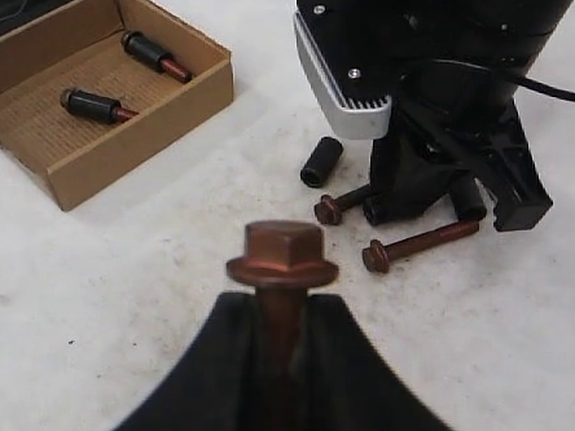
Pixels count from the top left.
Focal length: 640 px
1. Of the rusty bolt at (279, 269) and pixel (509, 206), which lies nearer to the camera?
The rusty bolt at (279, 269).
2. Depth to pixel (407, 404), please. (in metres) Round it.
0.08 metres.
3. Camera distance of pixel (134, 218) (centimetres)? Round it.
41 centimetres.
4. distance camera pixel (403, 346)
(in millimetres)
349 millimetres.
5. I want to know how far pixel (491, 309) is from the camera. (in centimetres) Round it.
36 centimetres.
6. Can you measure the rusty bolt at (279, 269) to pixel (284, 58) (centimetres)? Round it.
41 centimetres.
